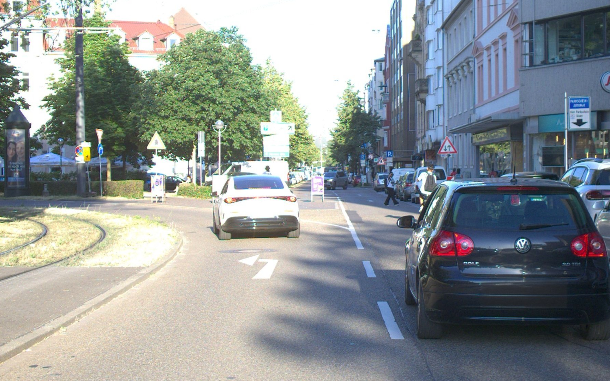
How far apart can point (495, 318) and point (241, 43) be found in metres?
70.2

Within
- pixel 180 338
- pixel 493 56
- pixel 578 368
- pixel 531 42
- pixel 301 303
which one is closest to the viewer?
pixel 578 368

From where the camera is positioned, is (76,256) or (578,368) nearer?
(578,368)

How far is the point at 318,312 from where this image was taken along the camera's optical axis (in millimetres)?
12736

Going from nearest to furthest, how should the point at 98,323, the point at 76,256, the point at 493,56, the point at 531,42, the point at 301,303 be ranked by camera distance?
the point at 98,323 → the point at 301,303 → the point at 76,256 → the point at 531,42 → the point at 493,56

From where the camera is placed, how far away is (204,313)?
41.9 ft

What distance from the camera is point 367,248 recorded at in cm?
2236

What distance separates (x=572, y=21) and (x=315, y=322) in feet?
131

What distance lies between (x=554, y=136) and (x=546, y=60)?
10.5 feet

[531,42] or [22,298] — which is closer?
[22,298]

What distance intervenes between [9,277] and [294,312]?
561 centimetres

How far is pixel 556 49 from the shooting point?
161ft

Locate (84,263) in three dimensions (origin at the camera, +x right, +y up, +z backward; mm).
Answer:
(-3633, -1191, -19233)

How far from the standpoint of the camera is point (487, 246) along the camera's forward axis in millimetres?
9686

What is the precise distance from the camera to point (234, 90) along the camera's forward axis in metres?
68.4

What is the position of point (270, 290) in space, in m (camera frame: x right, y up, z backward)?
(-0.45, -1.29, -15.19)

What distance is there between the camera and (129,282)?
15.9 metres

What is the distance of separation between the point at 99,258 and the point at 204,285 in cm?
420

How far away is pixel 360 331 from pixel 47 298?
14.4 ft

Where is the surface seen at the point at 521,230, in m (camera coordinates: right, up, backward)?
(1.78, -0.32, -9.58)

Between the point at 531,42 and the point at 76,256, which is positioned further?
the point at 531,42

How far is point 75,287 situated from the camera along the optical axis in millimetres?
14938

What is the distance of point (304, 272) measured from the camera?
1747cm
